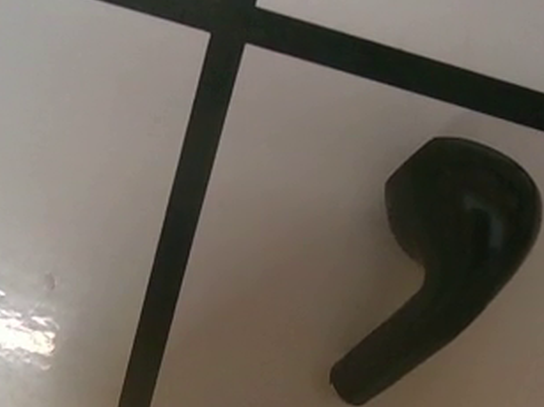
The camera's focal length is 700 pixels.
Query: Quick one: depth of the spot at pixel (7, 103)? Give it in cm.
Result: Around 8.0 cm
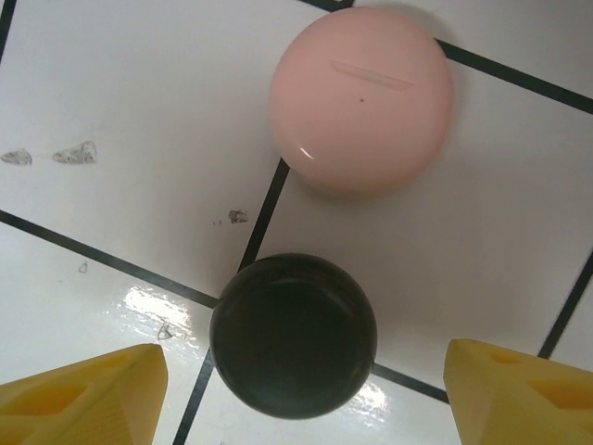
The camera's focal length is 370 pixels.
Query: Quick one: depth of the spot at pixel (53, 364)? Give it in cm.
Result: Around 12.8 cm
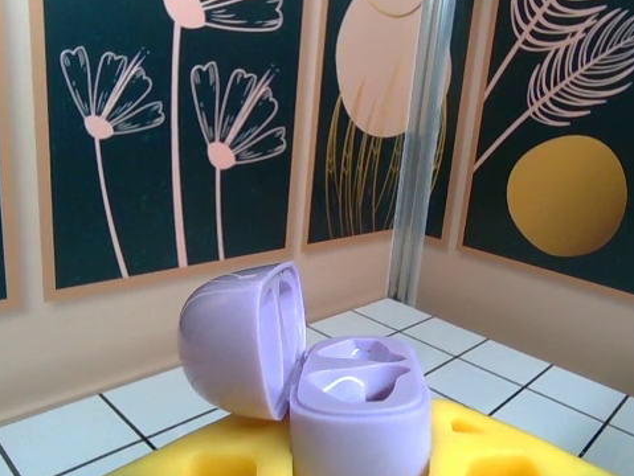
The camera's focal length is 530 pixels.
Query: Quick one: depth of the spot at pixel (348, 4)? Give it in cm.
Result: Around 73.1 cm
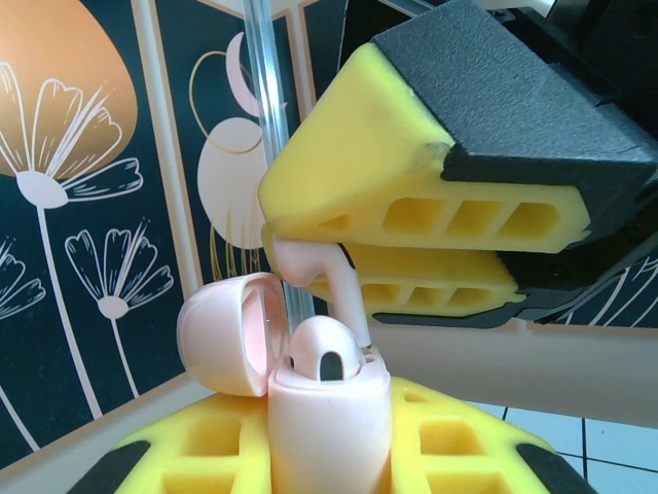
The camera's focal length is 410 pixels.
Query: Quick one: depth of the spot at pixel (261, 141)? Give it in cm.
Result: Around 82.9 cm
